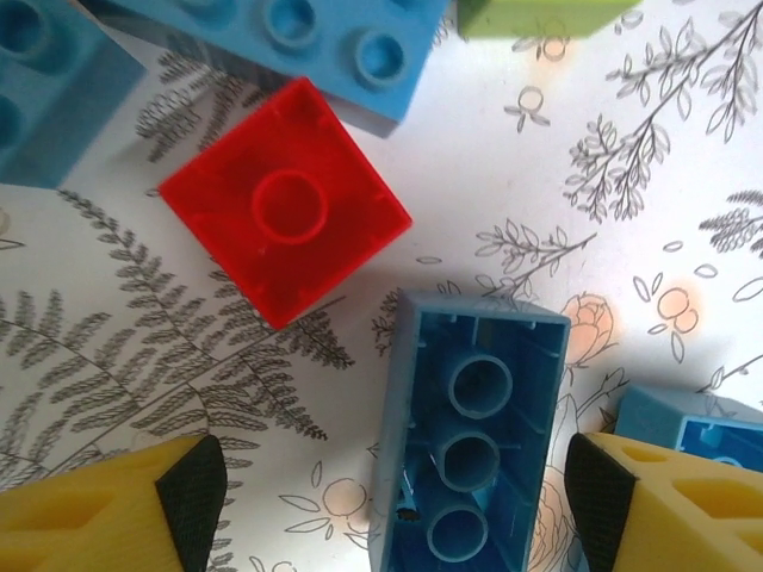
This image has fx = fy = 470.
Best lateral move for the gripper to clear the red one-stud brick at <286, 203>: right.
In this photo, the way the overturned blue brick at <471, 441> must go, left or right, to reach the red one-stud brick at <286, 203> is left.
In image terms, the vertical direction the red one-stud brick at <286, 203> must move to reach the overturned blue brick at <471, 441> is down.
